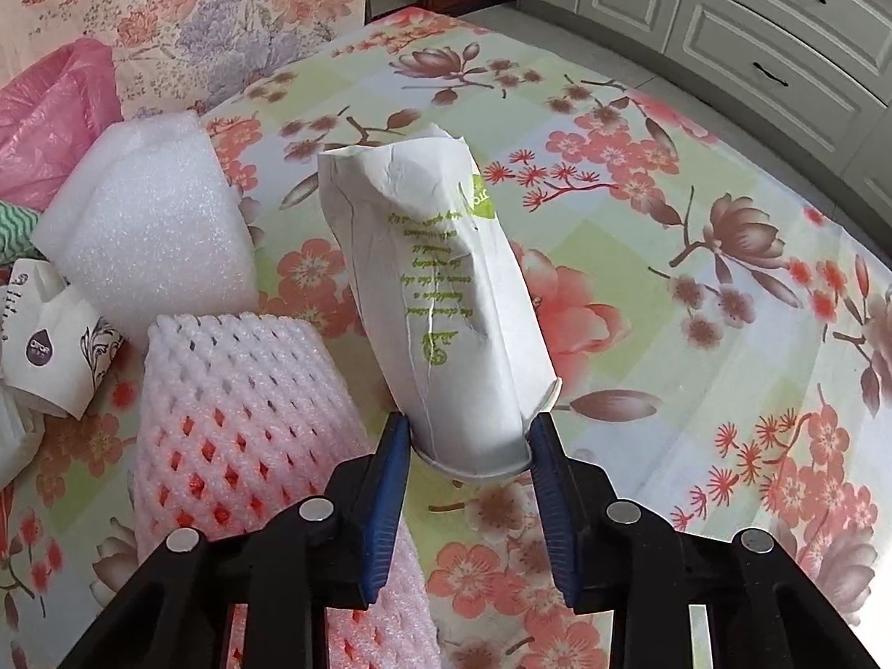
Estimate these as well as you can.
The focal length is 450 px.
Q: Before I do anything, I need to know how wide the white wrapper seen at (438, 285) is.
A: roughly 4.3 cm
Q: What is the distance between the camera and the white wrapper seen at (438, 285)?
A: roughly 10.2 cm
